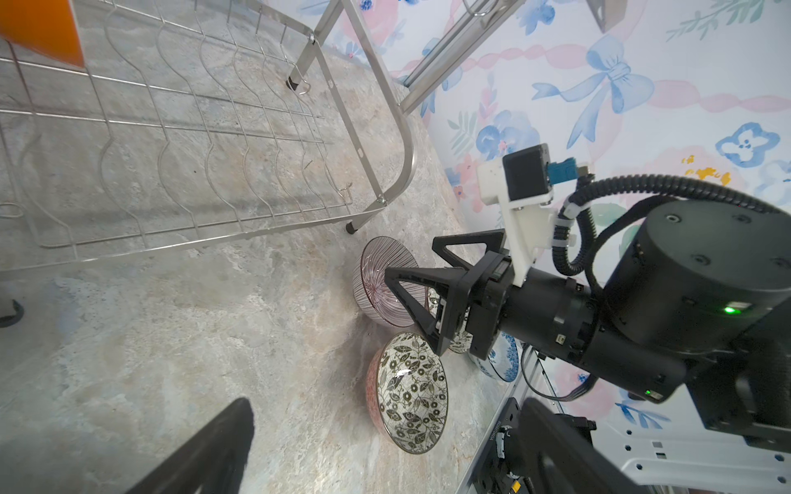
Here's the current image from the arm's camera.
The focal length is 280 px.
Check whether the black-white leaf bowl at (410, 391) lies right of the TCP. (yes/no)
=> Yes
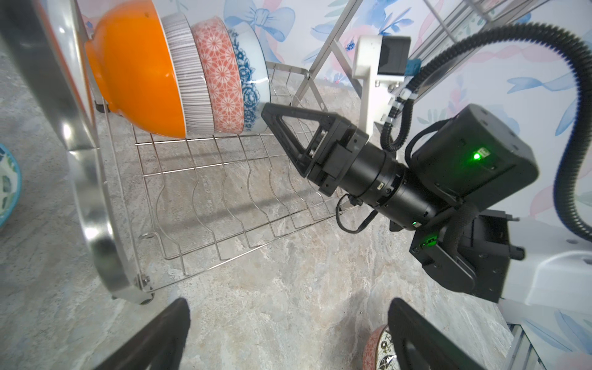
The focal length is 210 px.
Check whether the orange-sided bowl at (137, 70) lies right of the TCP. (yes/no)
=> No
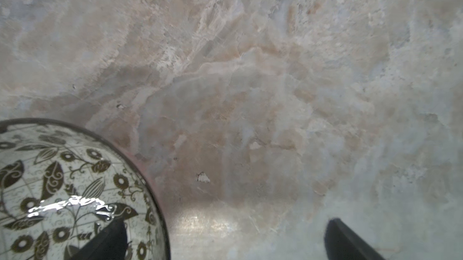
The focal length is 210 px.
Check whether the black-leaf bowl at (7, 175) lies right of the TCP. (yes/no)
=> No
